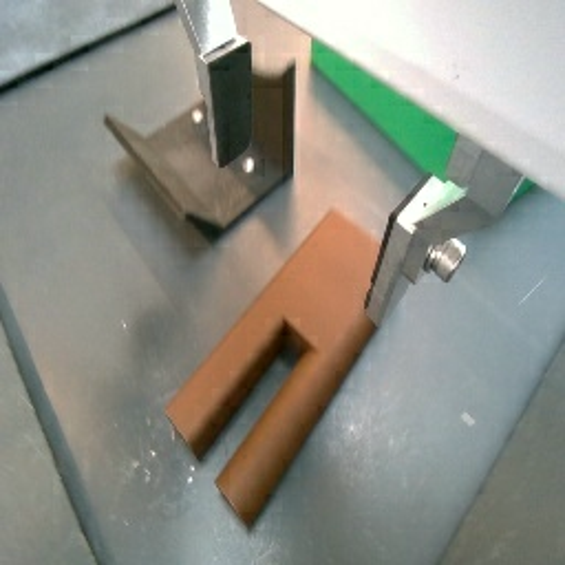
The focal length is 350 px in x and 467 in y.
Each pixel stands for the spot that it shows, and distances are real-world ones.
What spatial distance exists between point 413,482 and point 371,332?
67 mm

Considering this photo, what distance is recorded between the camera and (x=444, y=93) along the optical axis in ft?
0.213

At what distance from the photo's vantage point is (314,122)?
333 mm

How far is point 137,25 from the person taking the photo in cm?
43.3

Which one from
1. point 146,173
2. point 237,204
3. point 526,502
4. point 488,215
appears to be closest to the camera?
point 488,215

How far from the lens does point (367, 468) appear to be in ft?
0.621

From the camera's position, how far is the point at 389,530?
17.5 centimetres

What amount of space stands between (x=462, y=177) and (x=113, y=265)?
239 millimetres

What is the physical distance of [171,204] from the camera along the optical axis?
0.777 feet

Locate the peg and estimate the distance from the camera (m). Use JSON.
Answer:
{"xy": [204, 160], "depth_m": 0.301}

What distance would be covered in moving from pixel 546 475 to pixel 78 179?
0.363 meters

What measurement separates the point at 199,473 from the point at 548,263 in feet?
0.865

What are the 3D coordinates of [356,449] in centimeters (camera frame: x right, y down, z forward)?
(4.5, 6.9, 19.4)

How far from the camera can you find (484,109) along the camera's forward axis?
0.200 feet

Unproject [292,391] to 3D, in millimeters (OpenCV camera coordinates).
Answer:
(9, 43, 187)

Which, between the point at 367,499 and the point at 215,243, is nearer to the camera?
the point at 367,499

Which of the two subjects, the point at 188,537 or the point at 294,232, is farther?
the point at 294,232

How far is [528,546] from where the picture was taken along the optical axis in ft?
0.480
